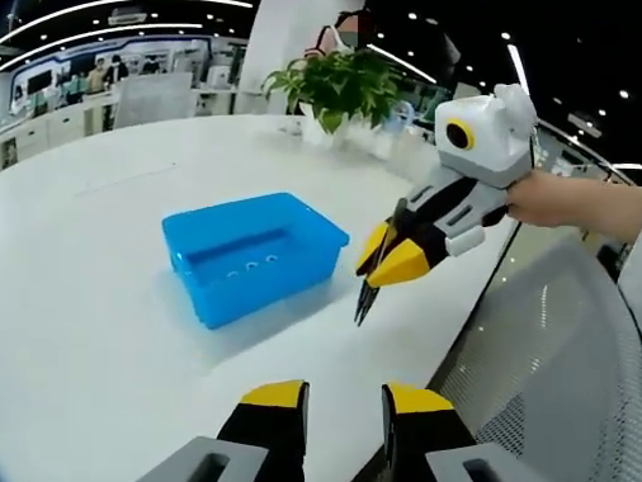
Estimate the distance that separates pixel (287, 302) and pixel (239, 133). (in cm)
approximately 70.7 centimeters
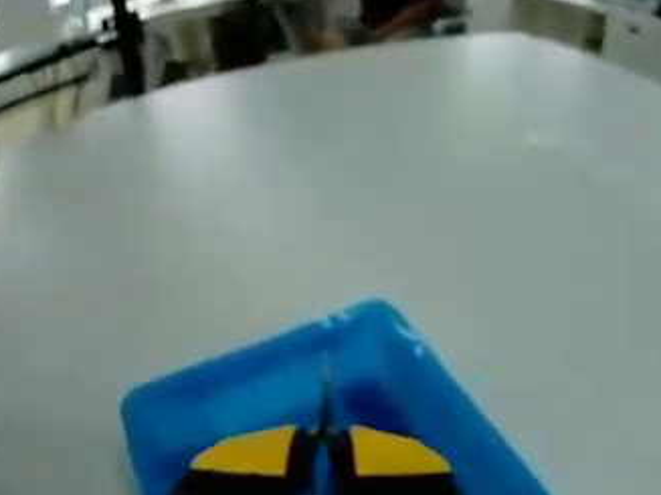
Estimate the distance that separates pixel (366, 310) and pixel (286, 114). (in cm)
approximately 37.4 centimeters
